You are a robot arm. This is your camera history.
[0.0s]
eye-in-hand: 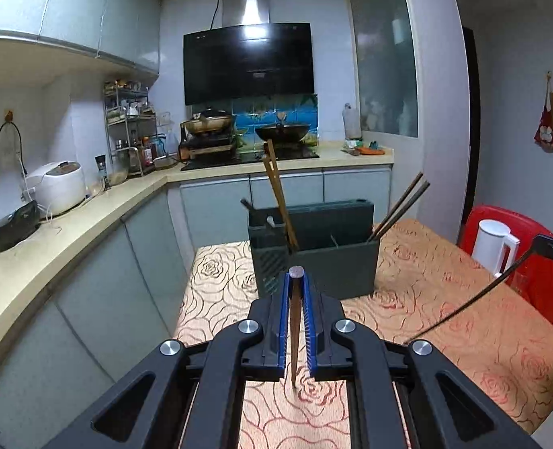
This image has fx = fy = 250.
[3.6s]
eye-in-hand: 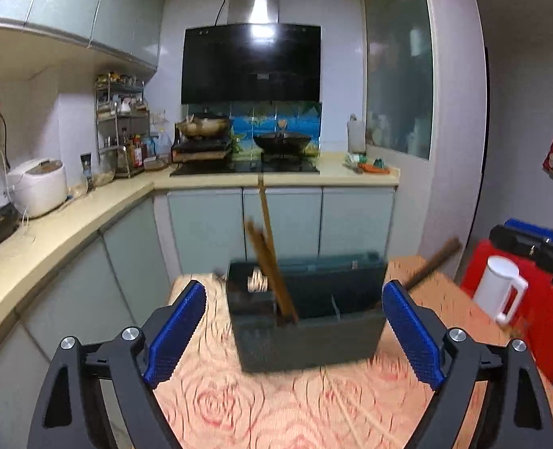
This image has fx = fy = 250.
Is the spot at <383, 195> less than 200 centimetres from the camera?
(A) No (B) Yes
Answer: B
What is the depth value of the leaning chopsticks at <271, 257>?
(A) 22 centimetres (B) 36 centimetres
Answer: A
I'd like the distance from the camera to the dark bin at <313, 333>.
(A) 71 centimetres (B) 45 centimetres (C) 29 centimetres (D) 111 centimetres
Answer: C
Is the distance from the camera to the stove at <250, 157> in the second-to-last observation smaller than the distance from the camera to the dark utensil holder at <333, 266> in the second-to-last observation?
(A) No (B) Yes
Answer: A
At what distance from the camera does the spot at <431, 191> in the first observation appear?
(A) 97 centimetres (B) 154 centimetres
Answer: A
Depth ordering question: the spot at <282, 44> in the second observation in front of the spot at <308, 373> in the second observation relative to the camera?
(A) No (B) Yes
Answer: A
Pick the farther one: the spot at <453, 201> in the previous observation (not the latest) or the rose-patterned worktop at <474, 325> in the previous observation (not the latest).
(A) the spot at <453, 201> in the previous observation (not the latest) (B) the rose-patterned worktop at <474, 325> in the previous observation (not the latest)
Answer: A
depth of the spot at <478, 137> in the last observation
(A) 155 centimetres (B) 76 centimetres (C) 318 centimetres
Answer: B
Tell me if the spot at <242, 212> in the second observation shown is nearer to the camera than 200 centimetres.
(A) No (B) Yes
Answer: B
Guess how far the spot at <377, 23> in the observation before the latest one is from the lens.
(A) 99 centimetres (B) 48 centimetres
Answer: A
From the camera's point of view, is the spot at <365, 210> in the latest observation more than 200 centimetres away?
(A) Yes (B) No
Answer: B
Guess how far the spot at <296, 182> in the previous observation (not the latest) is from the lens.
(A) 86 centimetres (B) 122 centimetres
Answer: B
